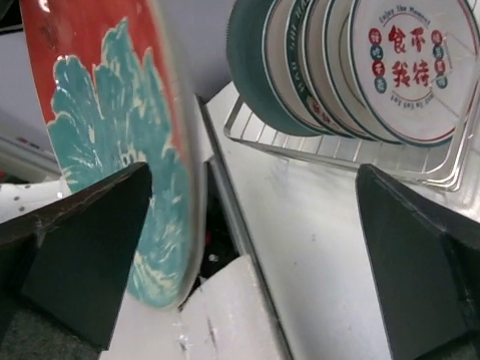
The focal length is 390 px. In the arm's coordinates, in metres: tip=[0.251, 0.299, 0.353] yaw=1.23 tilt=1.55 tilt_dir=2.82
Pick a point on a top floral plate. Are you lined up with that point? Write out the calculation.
Top floral plate: pixel (119, 104)
Where the gripper would land if it went straight down: (470, 326)
Gap right in the picture ≈ -0.069 m
Gap up in the picture ≈ 0.051 m
Picture right, in the arm's axes = (cos(yaw), sin(yaw)) = (cos(1.23), sin(1.23)) = (0.334, 0.942)
Picture up, in the arm's axes = (-sin(yaw), cos(yaw)) = (-0.942, 0.334)
Move = gap right · picture right + gap up · picture up = -0.069 · (0.334, 0.942) + 0.051 · (-0.942, 0.334) = (-0.071, -0.048) m
Target = tip + move = (0.251, 0.299) + (-0.071, -0.048) = (0.180, 0.251) m
Length of the move = √((-0.071)² + (-0.048)²) = 0.086 m
Lined up (within 0.02 m)? 0.086 ≥ 0.02, so no
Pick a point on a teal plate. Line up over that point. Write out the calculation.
Teal plate: pixel (253, 4)
Where the gripper would land if it went straight down: (470, 326)
Gap right in the picture ≈ -0.098 m
Gap up in the picture ≈ 0.318 m
Picture right, in the arm's axes = (cos(yaw), sin(yaw)) = (cos(1.23), sin(1.23)) = (0.334, 0.942)
Picture up, in the arm's axes = (-sin(yaw), cos(yaw)) = (-0.942, 0.334)
Move = gap right · picture right + gap up · picture up = -0.098 · (0.334, 0.942) + 0.318 · (-0.942, 0.334) = (-0.332, 0.014) m
Target = tip + move = (0.251, 0.299) + (-0.332, 0.014) = (-0.081, 0.313) m
Length of the move = √((-0.332)² + 0.014²) = 0.332 m
Lined up already (within 0.02 m)? 0.332 ≥ 0.02, so no
